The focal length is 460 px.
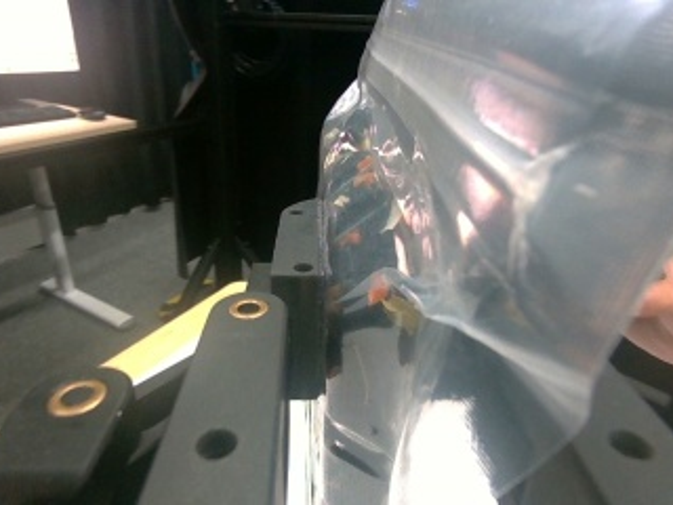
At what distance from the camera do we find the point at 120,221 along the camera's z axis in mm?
2426

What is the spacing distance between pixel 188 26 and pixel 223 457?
148.5cm

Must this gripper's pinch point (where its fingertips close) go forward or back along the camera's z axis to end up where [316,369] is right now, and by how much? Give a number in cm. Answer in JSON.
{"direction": "back", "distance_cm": 2.3}

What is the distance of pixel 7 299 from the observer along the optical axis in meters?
1.764

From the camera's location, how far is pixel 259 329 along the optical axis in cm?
7.2

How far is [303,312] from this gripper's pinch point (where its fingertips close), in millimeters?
30

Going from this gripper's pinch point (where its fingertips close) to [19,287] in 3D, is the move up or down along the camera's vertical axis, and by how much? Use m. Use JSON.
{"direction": "down", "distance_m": 0.138}

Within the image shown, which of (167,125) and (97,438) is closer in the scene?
(97,438)

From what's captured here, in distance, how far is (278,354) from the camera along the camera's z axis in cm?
6.6

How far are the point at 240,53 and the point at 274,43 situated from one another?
0.406 ft

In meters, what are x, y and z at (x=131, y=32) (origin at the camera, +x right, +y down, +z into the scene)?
(-0.972, -1.043, 2.123)

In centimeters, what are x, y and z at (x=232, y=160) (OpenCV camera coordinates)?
(-34.0, -29.9, 147.9)

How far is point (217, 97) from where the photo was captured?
1360 mm

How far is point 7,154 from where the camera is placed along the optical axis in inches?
39.74

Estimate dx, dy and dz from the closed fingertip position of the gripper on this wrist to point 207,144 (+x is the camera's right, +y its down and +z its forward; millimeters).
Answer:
(-427, -357, 1351)

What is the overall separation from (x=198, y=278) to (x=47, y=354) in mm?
556

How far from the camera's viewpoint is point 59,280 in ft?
5.680

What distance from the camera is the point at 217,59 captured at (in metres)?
1.307

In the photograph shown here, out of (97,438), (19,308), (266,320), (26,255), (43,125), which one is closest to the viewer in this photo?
(97,438)

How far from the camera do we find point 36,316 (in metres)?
1.683

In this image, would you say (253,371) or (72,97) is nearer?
(253,371)

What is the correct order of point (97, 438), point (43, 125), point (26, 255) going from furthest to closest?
point (26, 255), point (43, 125), point (97, 438)

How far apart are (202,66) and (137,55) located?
109.8cm

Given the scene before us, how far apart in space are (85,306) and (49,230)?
1.004 feet

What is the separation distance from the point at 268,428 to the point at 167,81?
2.646 meters

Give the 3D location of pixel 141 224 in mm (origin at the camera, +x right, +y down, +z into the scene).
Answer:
(-1047, -153, 2425)
